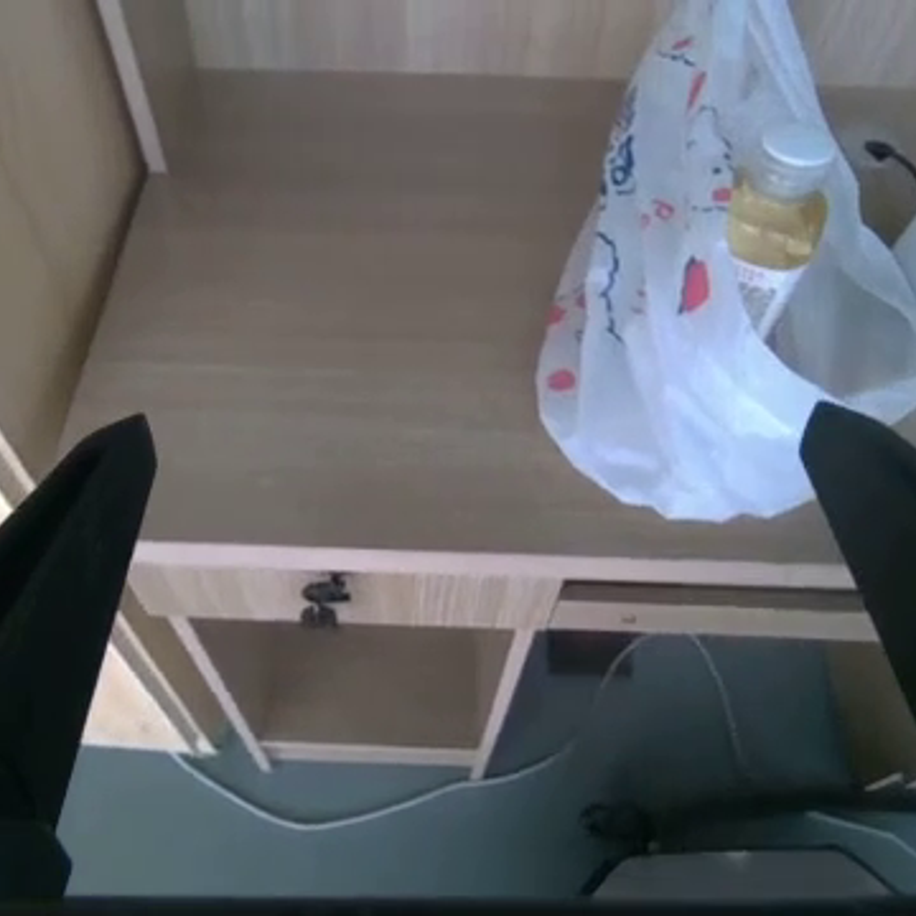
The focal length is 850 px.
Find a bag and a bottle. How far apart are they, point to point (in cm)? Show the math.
Bag: at (678, 405), depth ≈ 42.5 cm
Bottle: at (779, 202), depth ≈ 40.1 cm
Offset in the image plane ≈ 10.4 cm
Depth offset = 42.5 − 40.1 = 2.4 cm
Total distance = √(offset in the image plane² + depth offset²) = √(10.4² + 2.4²) = 10.7 cm
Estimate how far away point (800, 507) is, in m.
0.47
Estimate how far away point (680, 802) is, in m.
1.04
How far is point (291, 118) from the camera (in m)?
0.68
